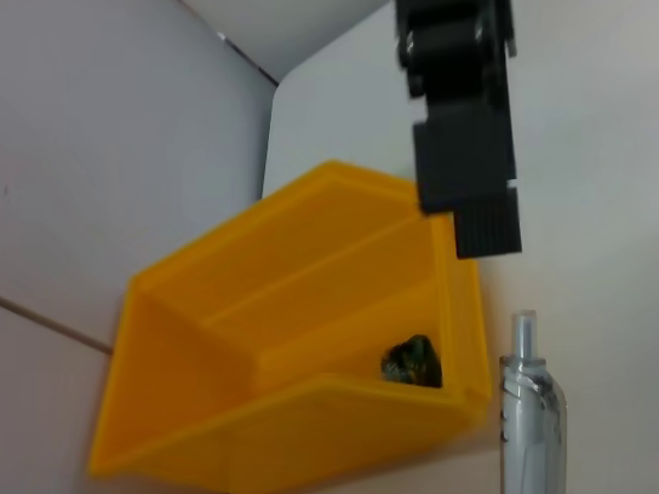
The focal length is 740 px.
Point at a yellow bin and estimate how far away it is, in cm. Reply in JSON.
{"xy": [271, 343], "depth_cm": 54.6}
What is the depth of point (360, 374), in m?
0.48
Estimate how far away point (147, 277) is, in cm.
49.1
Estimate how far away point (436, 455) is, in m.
0.42
